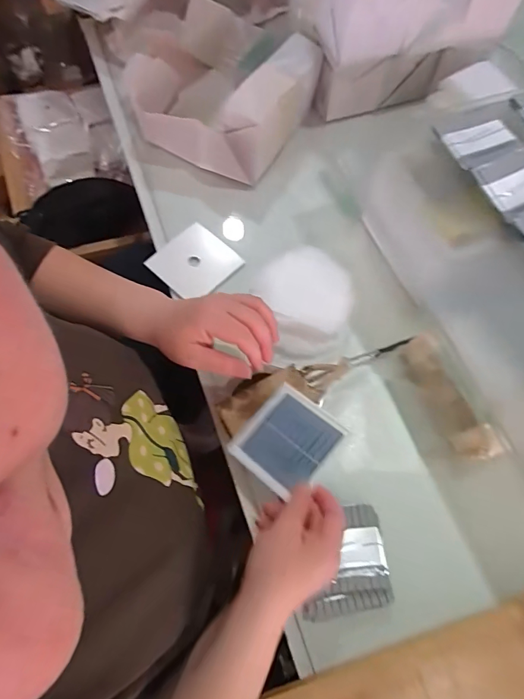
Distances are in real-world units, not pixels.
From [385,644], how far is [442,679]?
0.059m

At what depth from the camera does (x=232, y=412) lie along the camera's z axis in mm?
461

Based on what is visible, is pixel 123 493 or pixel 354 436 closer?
pixel 123 493

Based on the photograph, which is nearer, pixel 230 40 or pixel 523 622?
pixel 523 622

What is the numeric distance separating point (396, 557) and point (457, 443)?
5.41 inches

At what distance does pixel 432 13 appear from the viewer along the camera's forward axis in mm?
598

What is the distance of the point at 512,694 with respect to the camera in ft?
1.295

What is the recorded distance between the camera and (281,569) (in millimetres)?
346

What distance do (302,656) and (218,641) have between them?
131mm

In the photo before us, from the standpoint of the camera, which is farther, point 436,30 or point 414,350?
point 436,30

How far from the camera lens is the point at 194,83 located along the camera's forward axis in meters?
0.717

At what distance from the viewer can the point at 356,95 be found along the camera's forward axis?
0.675 meters

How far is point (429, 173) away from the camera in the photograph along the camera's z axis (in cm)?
52.0

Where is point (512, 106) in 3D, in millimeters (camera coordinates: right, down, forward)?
(324, -314, 548)

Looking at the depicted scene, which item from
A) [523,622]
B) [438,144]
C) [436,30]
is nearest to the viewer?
[523,622]

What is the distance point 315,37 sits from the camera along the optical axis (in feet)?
2.199

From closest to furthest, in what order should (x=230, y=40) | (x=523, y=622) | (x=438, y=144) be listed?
(x=523, y=622), (x=438, y=144), (x=230, y=40)

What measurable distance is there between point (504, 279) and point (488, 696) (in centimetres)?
40.3

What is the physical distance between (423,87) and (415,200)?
32.9 centimetres

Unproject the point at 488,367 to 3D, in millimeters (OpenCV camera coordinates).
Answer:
(240, 19, 449)

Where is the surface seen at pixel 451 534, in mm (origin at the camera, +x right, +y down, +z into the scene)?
(202, 197, 451)

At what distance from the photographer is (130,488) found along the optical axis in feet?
1.028

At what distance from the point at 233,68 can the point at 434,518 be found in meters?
0.758
